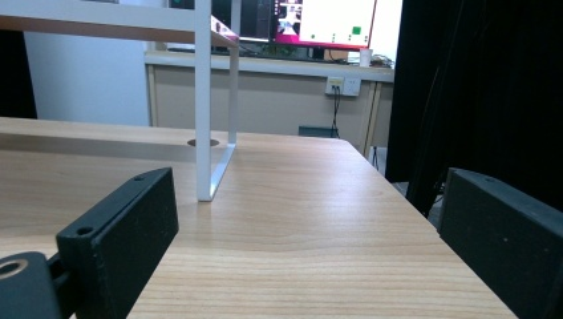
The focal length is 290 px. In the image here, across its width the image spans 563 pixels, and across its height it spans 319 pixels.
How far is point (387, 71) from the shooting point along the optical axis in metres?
1.481

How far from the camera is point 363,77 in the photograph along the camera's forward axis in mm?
1481

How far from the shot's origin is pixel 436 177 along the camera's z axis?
4.207 feet

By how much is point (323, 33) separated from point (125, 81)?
1153 millimetres

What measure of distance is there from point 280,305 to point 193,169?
0.765 feet

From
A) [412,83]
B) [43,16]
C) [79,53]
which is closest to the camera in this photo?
[43,16]

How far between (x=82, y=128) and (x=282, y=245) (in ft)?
1.573

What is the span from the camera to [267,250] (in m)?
0.204

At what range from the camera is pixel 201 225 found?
0.754 ft

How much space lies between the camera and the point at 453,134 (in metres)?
1.245

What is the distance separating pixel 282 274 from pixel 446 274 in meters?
0.112

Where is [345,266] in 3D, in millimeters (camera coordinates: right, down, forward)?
(44, 72, 193)

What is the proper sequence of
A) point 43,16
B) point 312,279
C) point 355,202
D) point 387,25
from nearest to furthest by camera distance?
point 312,279 < point 43,16 < point 355,202 < point 387,25

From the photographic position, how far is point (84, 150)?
0.389m

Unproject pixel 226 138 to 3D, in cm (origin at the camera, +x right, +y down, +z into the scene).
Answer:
(-9.7, -3.6, 51.4)

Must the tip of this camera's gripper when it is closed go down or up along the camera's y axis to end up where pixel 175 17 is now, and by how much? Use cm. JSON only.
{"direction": "up", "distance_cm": 11.2}

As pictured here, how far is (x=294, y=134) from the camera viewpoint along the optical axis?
160.1 cm

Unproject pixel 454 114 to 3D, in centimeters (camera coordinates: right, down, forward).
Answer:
(73.2, -18.7, 120.7)

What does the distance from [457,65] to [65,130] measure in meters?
1.295

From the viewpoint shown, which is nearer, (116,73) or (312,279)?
(312,279)

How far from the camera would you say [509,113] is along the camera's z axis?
3.581 ft

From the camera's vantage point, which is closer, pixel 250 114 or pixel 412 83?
pixel 412 83

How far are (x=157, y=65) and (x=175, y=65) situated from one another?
94mm

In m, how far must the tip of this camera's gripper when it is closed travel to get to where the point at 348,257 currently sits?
0.118

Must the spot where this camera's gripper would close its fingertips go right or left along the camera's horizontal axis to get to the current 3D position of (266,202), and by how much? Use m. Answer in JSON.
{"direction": "left", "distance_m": 0.023}

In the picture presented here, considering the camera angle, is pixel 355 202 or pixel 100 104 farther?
pixel 100 104

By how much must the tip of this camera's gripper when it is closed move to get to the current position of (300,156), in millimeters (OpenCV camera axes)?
(22, -11, 332)
